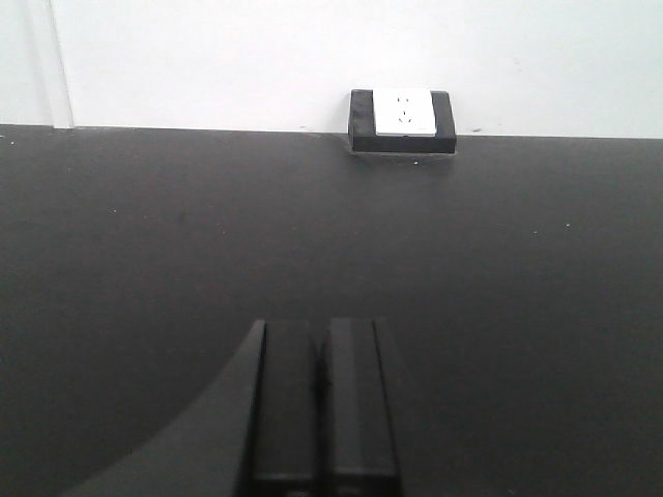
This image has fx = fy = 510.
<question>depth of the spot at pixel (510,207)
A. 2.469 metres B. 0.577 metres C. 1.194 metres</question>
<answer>B.</answer>
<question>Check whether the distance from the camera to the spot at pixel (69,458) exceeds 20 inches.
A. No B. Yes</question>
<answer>A.</answer>
